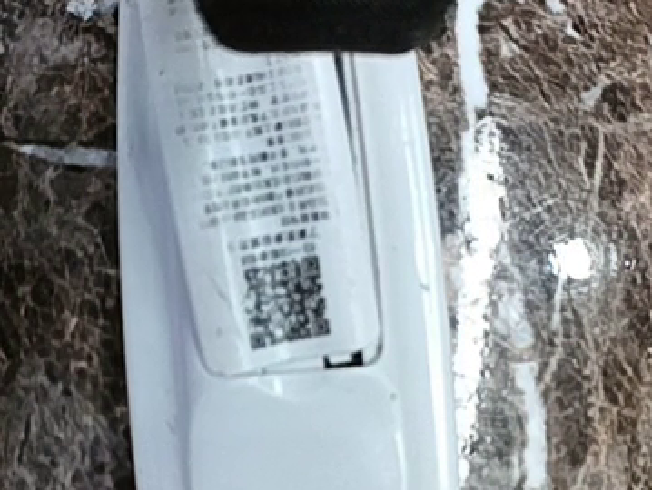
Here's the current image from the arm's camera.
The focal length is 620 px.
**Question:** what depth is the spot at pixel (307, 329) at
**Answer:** I'd estimate 80mm.

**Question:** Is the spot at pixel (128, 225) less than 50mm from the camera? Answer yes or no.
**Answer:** No.

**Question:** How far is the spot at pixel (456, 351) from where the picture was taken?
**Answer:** About 107mm from the camera.

